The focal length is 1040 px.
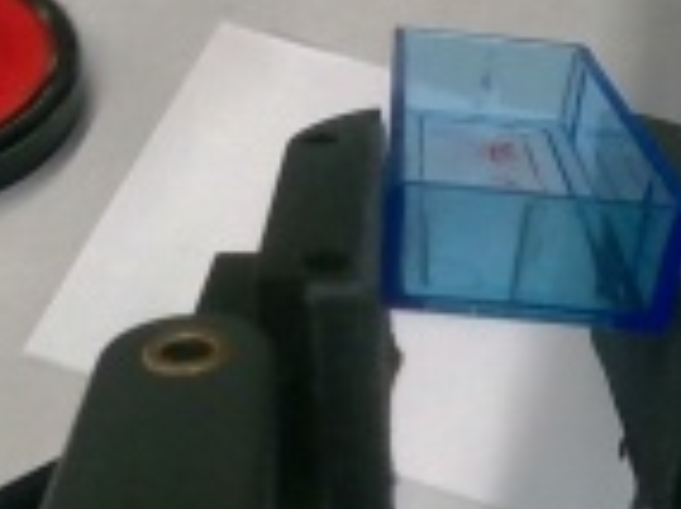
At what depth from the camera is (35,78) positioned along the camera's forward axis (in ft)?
0.79

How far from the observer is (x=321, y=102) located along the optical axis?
0.26m

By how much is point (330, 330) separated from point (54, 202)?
0.545 ft

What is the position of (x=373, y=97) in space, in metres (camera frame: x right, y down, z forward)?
(0.009, -0.039, 0.262)

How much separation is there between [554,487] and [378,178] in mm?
121

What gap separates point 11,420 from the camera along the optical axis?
0.667 ft

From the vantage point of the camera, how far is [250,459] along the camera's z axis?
66mm

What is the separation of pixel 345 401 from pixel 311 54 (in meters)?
0.19

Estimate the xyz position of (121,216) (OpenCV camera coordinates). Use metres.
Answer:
(-0.048, -0.008, 0.234)

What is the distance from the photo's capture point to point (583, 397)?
214mm

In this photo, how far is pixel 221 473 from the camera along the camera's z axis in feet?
0.21

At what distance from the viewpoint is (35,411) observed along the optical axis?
20.5 centimetres

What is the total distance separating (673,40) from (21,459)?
19.9 centimetres

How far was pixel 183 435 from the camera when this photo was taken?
69mm

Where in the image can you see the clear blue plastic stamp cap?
[521,183]
